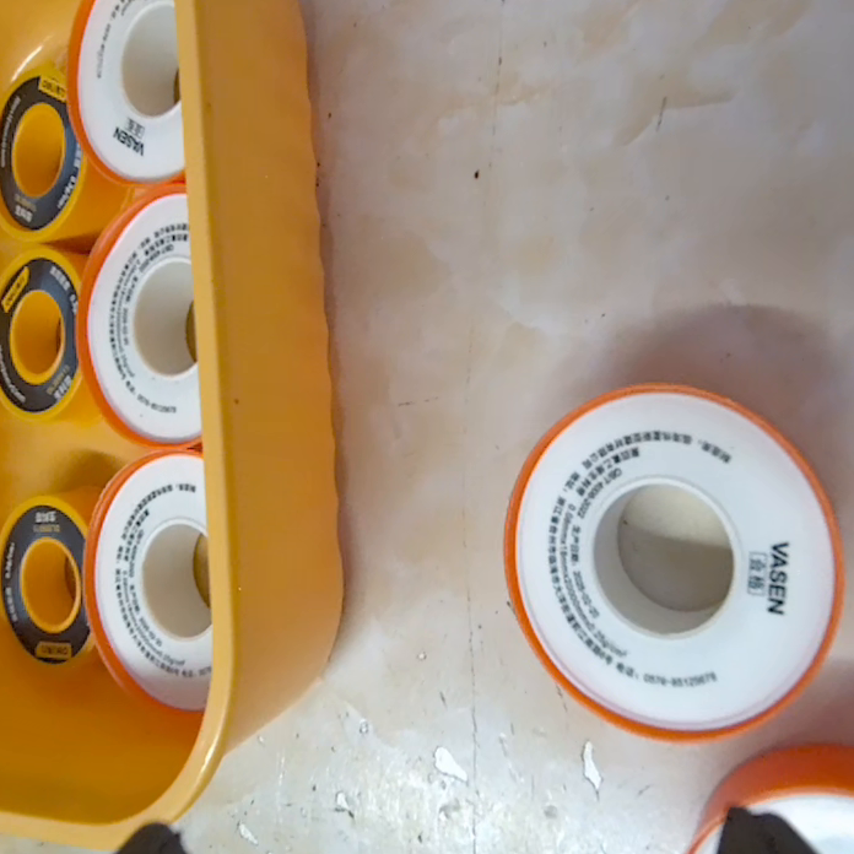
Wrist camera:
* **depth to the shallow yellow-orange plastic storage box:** 9.8 inches.
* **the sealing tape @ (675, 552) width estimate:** 2.8 inches.
